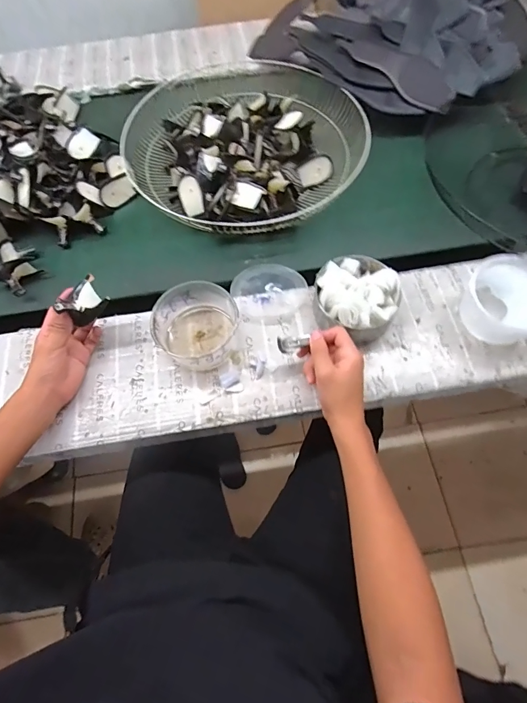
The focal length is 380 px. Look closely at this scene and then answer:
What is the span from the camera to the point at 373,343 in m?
0.567

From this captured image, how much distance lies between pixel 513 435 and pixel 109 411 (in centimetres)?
131.2

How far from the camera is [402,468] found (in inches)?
50.03

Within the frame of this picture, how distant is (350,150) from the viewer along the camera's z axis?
0.719 m

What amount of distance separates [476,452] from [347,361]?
1.083 meters

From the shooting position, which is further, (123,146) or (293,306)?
(123,146)

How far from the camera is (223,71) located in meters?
0.870

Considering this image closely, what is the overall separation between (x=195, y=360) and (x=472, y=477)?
1.165m

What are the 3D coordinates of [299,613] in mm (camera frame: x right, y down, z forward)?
(39, 283, 415)

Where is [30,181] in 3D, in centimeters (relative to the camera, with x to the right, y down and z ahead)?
(-38.1, -27.7, 62.9)

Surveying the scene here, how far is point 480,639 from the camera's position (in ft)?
3.668

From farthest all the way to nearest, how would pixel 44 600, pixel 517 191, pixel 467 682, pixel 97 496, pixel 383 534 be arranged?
pixel 97 496
pixel 467 682
pixel 44 600
pixel 517 191
pixel 383 534

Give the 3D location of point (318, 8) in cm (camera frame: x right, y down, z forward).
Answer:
(12.1, -74.6, 83.7)

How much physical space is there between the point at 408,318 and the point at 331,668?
43.9 centimetres

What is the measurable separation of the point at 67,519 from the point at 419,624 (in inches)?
50.52

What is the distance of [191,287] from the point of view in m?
0.562

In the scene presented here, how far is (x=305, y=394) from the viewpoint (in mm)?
533

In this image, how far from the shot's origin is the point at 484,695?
3.258ft

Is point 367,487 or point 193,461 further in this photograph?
point 193,461

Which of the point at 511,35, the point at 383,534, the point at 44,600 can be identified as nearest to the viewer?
the point at 383,534

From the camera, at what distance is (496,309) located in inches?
21.49

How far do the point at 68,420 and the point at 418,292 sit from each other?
55.0 cm

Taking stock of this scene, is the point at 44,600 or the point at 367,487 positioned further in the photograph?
the point at 44,600
